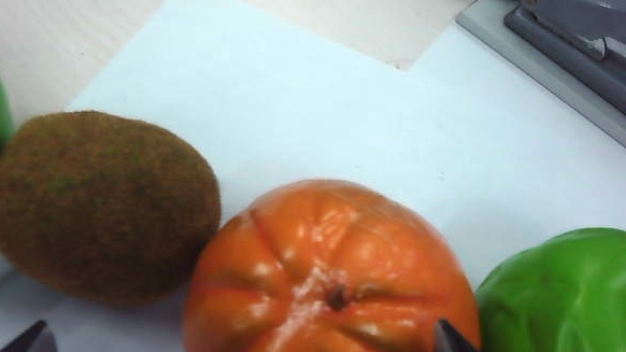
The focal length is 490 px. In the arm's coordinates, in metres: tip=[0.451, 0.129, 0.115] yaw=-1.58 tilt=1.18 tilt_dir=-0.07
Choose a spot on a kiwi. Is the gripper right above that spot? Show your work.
Kiwi: pixel (101, 202)
Going straight down, the gripper lands at: (236, 346)
Offset right in the picture ≈ -0.040 m
Offset up in the picture ≈ 0.038 m
Picture right, in the arm's axes = (cos(yaw), sin(yaw)) = (cos(-1.58), sin(-1.58)) = (-0.009, -1.000)
Picture up, in the arm's axes = (-sin(yaw), cos(yaw)) = (1.000, -0.009)
Move = offset right · picture right + offset up · picture up = -0.040 · (-0.009, -1.000) + 0.038 · (1.000, -0.009) = (0.038, 0.040) m
Target = tip + move = (0.451, 0.129) + (0.038, 0.040) = (0.489, 0.169) m
Distance to move = √(0.038² + 0.040²) = 0.055 m
Lined up (within 0.02 m)? 0.055 ≥ 0.02, so no
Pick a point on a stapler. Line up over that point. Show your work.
Stapler: pixel (572, 18)
Going straight down, the gripper lands at: (236, 346)
Offset right in the picture ≈ 0.155 m
Offset up in the picture ≈ 0.170 m
Picture right, in the arm's axes = (cos(yaw), sin(yaw)) = (cos(-1.58), sin(-1.58)) = (-0.009, -1.000)
Picture up, in the arm's axes = (-sin(yaw), cos(yaw)) = (1.000, -0.009)
Move = offset right · picture right + offset up · picture up = 0.155 · (-0.009, -1.000) + 0.170 · (1.000, -0.009) = (0.169, -0.157) m
Target = tip + move = (0.451, 0.129) + (0.169, -0.157) = (0.620, -0.028) m
Distance to move = √(0.169² + (-0.157)²) = 0.231 m
Already lined up (within 0.02 m)? 0.231 ≥ 0.02, so no
